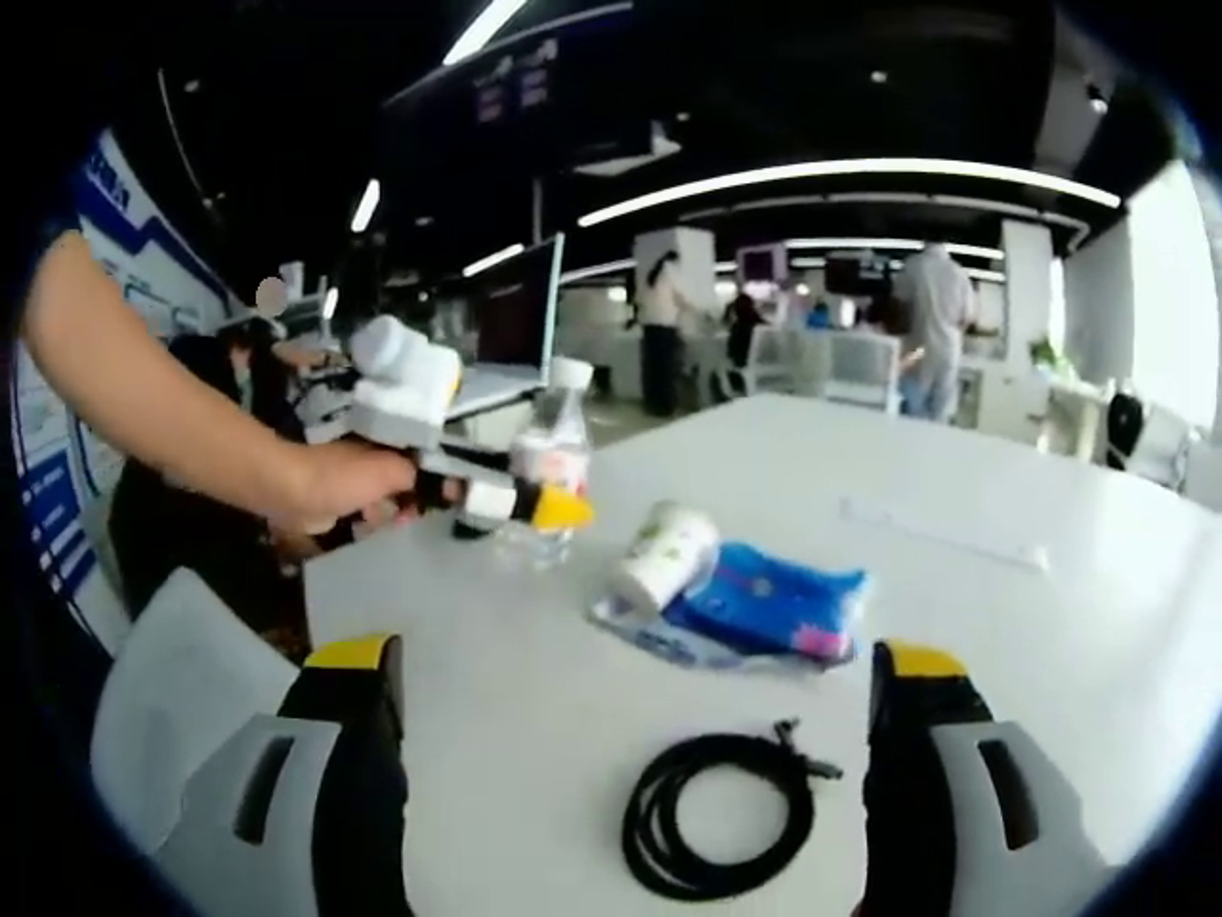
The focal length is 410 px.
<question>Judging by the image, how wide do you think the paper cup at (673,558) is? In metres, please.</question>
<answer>~0.068 m</answer>
